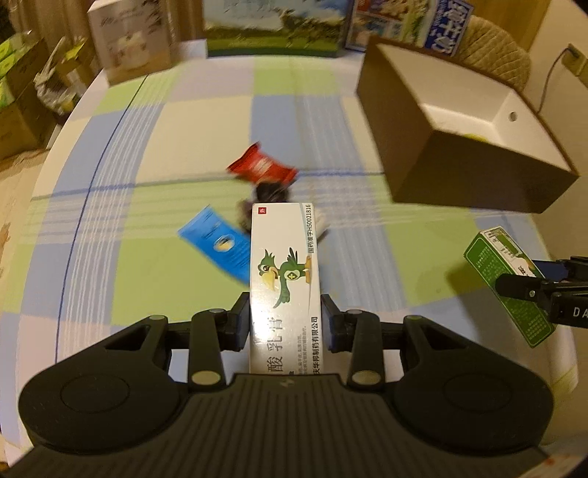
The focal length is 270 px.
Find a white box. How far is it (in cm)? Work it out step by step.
Pixel: (286, 334)
Endpoints: (250, 289), (319, 288)
Size in the image = √((319 - 250)² + (289 - 288)²) = 69 px
True size ≈ 3.7 cm
Distance from the camera = focal length · true size / size in the image = 270 · 3.7 / 69 = 14.5 cm
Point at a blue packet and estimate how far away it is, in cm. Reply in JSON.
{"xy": [221, 243], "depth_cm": 26.4}
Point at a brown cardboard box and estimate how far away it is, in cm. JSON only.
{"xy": [452, 108], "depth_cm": 43.6}
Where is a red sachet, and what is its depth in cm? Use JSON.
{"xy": [256, 166], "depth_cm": 29.7}
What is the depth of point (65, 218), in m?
0.266
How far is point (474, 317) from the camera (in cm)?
24.8
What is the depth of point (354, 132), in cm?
37.5
